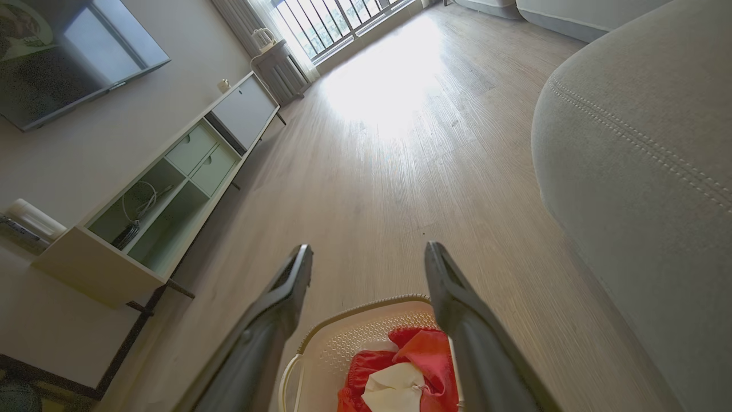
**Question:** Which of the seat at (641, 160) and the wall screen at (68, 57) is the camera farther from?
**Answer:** The wall screen.

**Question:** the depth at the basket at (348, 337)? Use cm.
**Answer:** 51.1 centimetres.

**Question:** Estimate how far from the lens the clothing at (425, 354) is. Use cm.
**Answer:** 44.8 centimetres.

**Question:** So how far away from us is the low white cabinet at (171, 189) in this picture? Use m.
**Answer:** 1.416 metres.

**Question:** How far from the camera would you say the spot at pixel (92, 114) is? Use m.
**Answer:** 1.495 metres.

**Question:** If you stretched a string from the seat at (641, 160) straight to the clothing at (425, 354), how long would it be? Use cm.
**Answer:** 37.5 centimetres.

